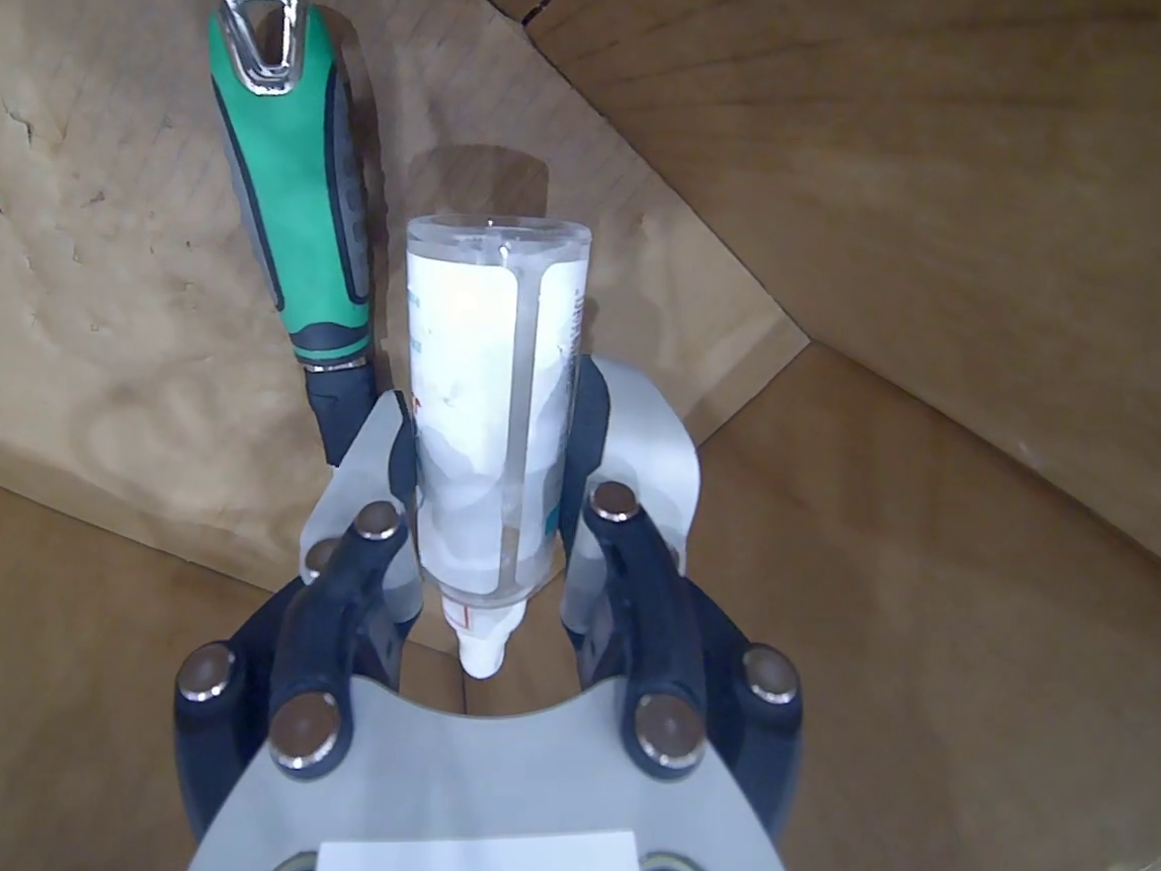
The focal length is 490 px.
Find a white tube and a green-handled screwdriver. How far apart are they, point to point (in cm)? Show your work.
White tube: pixel (496, 290), depth ≈ 9.1 cm
Green-handled screwdriver: pixel (279, 89), depth ≈ 9.7 cm
Offset across the image ≈ 6.2 cm
Depth offset = 9.7 − 9.1 = 0.6 cm
Distance = √(offset across the image² + depth offset²) = √(6.2² + 0.6²) = 6.2 cm
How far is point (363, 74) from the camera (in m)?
0.12
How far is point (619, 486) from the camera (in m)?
0.09
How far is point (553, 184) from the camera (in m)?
0.14
